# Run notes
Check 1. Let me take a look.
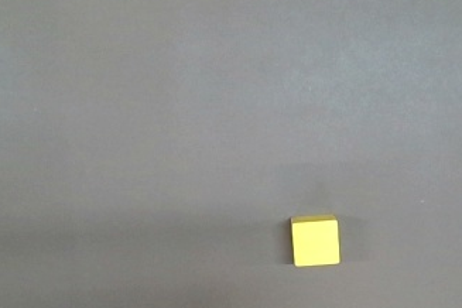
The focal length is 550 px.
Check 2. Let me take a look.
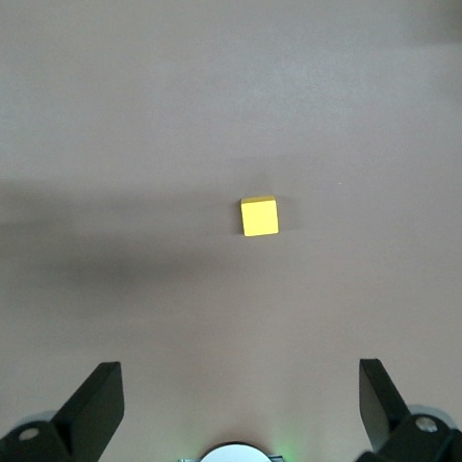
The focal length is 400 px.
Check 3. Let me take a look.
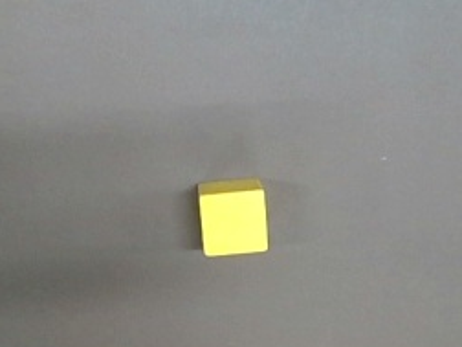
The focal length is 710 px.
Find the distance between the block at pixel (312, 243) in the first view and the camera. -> About 59.8 centimetres from the camera.
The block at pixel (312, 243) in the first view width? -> Approximately 5.2 centimetres.
